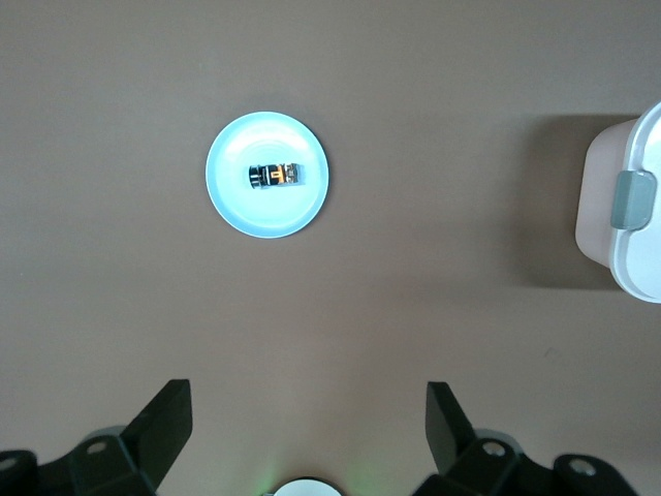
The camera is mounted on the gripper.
Operator: distance camera the spot at column 585, row 318
Use cm. Number only.
Robot: 62.7
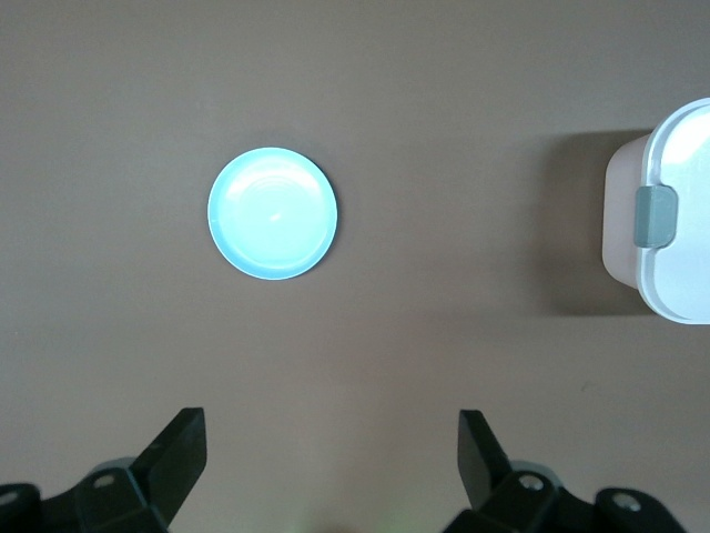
Operator: distance camera the spot at column 338, row 50
Use cm. Number only.
Robot: 58.6
